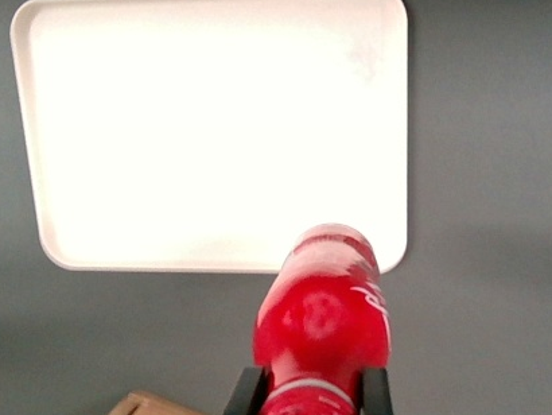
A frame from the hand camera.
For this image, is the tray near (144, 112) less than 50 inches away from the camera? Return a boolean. True
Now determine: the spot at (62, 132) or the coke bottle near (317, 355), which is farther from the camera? The spot at (62, 132).
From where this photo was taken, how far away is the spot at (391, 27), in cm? 46 centimeters.
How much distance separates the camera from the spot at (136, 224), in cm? 55 centimeters.
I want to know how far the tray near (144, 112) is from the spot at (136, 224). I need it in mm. 113 millimeters.
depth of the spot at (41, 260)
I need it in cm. 58 centimeters.
